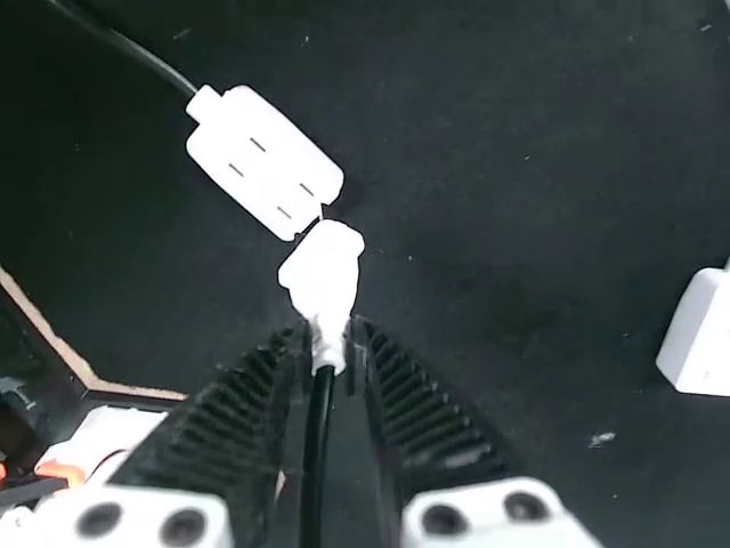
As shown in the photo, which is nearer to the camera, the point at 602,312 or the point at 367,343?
the point at 367,343

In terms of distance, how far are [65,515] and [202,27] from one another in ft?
0.504

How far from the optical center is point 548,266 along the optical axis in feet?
0.675

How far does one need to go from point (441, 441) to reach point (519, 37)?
13.6 cm

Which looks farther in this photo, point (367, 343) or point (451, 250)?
point (451, 250)

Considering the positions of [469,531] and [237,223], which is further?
[237,223]

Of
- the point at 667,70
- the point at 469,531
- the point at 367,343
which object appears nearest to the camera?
the point at 469,531

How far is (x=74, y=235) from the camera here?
20.8 cm

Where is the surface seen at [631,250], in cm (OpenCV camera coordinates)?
(10.5, -0.6, 20.1)

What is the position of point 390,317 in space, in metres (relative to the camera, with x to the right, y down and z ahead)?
(0.013, 0.021, 0.219)

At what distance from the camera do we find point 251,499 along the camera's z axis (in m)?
0.082

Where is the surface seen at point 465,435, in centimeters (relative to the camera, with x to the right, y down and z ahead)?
(1.9, 3.0, 9.2)

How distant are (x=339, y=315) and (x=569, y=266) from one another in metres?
0.117

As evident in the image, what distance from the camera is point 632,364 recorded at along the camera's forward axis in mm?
225

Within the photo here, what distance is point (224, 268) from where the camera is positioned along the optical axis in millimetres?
212

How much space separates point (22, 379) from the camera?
24.0cm

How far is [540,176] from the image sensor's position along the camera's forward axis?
0.190 metres

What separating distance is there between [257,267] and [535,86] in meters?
0.124

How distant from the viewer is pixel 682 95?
6.90 inches

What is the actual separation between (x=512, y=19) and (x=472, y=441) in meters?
0.137

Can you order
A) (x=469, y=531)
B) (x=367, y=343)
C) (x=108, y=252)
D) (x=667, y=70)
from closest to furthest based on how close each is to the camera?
(x=469, y=531), (x=367, y=343), (x=667, y=70), (x=108, y=252)

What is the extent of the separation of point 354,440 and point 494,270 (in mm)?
108

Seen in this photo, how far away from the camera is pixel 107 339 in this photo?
23.0 cm
